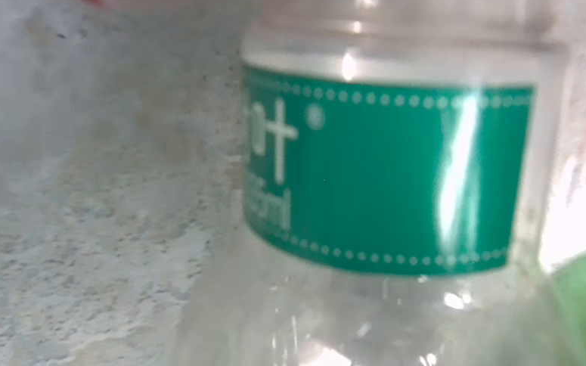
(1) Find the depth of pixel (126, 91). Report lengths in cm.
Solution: 11.7 cm
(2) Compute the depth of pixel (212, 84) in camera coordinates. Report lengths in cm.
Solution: 11.2 cm
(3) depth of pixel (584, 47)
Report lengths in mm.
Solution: 93 mm
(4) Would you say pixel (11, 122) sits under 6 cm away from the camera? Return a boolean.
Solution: false
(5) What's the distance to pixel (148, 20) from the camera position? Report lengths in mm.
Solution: 111 mm
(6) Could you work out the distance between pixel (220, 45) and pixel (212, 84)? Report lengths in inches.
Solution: 0.3 in
